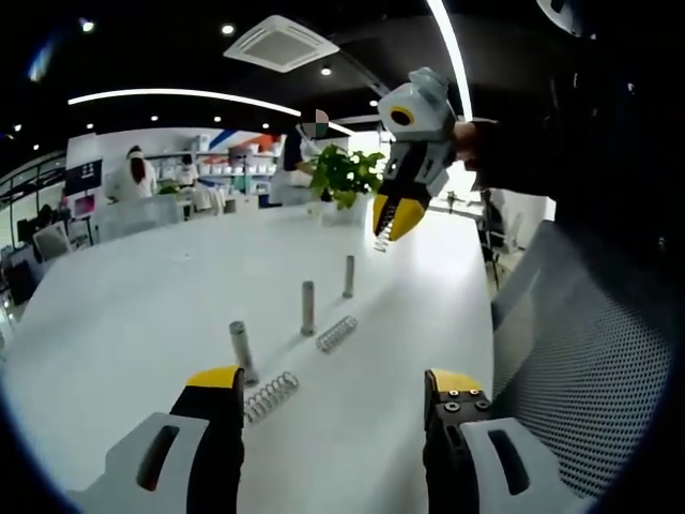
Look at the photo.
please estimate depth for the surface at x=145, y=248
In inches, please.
About 19.5 inches.
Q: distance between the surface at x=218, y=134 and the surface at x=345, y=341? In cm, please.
About 524.9 centimetres.
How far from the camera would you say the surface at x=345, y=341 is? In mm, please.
About 226 millimetres.
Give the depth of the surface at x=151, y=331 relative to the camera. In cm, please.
About 19.1 centimetres.
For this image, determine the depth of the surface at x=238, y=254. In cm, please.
About 48.2 centimetres.
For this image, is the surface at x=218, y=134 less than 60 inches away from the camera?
Nope.
